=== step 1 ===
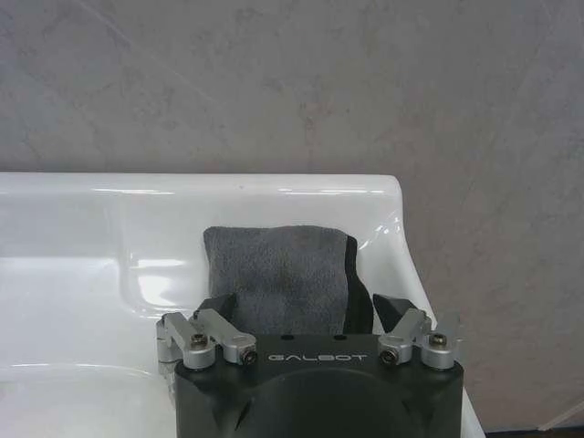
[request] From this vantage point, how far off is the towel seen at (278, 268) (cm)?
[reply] The towel seen at (278, 268) sits 22 cm from the camera.
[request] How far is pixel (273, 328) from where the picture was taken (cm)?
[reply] The scene depth at pixel (273, 328) is 20 cm.
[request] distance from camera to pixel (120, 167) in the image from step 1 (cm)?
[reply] Along the camera's viewing axis, pixel (120, 167) in the image from step 1 is 28 cm out.
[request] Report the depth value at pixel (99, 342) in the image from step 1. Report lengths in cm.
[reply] Along the camera's viewing axis, pixel (99, 342) in the image from step 1 is 25 cm out.
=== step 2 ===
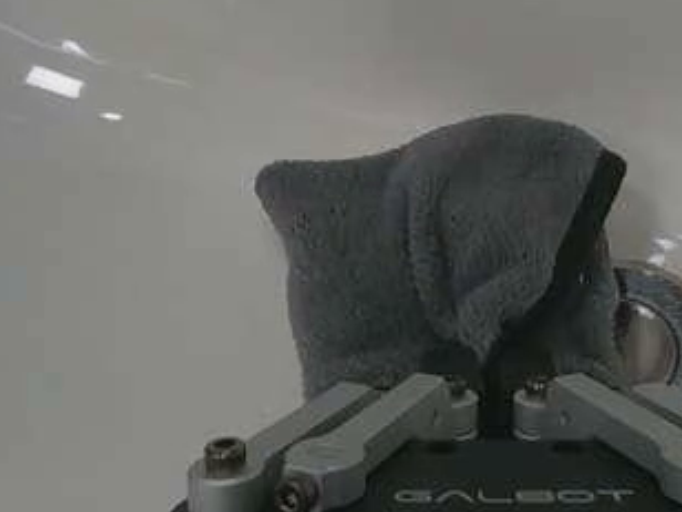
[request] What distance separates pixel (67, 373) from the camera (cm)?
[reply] The distance between the lens and pixel (67, 373) is 28 cm.
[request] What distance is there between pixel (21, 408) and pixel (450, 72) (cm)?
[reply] Between pixel (21, 408) and pixel (450, 72), the distance is 16 cm.
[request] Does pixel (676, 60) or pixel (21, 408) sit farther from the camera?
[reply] Measured from the camera, the farther of pixel (676, 60) and pixel (21, 408) is pixel (21, 408).
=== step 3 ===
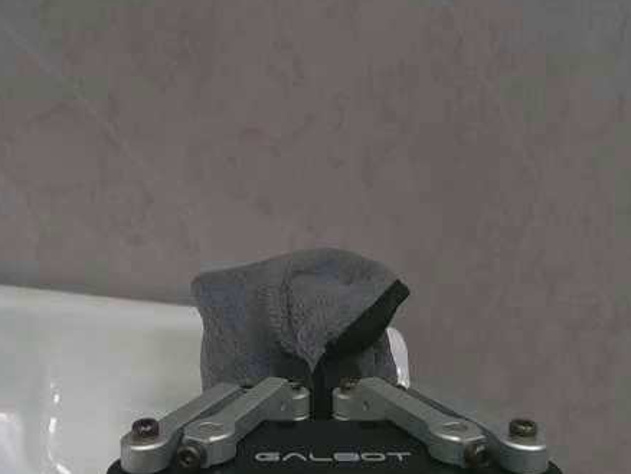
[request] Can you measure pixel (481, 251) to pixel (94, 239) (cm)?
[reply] Between pixel (481, 251) and pixel (94, 239), the distance is 26 cm.
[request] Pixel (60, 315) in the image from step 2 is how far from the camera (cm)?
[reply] Pixel (60, 315) in the image from step 2 appears at a camera distance of 28 cm.
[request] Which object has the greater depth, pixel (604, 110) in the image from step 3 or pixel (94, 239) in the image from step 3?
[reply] Comparing how far pixel (604, 110) in the image from step 3 and pixel (94, 239) in the image from step 3 are from the camera, the farther is pixel (604, 110) in the image from step 3.
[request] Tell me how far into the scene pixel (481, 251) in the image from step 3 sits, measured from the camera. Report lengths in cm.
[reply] The distance between the lens and pixel (481, 251) in the image from step 3 is 40 cm.
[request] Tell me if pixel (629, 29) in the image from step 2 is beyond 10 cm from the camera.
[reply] yes
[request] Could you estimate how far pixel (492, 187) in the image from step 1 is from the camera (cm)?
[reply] Pixel (492, 187) in the image from step 1 appears at a camera distance of 33 cm.
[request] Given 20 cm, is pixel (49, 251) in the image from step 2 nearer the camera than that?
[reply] no
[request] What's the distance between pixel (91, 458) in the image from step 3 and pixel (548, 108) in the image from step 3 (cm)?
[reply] The straight-line distance between pixel (91, 458) in the image from step 3 and pixel (548, 108) in the image from step 3 is 35 cm.
